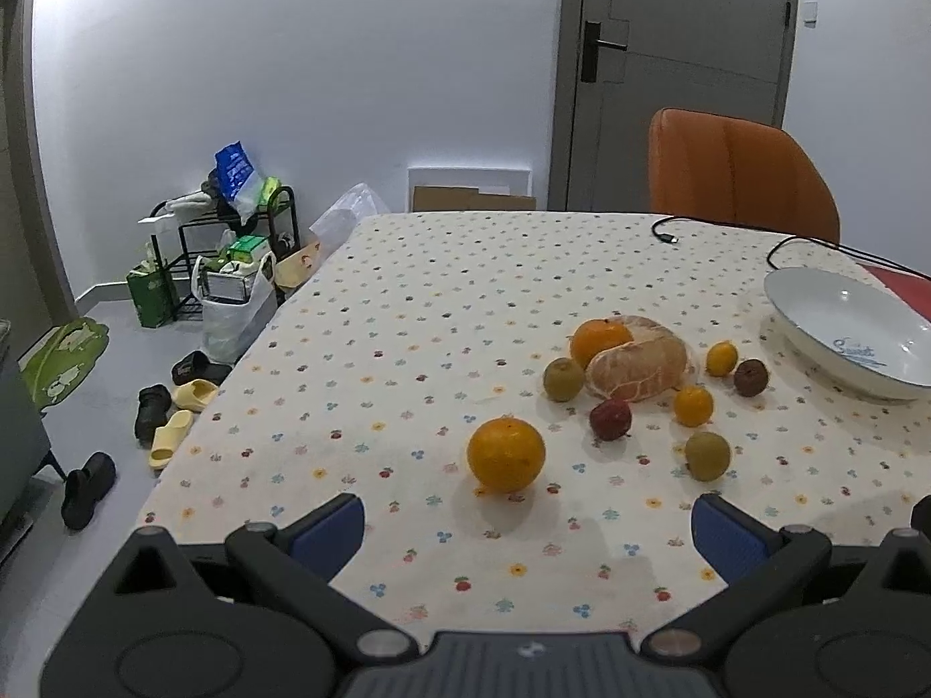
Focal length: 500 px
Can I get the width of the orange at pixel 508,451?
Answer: approximately 3.7 cm
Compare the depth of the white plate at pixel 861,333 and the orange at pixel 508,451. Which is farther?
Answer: the white plate
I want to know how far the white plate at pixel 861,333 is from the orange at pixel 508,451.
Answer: approximately 39.7 cm
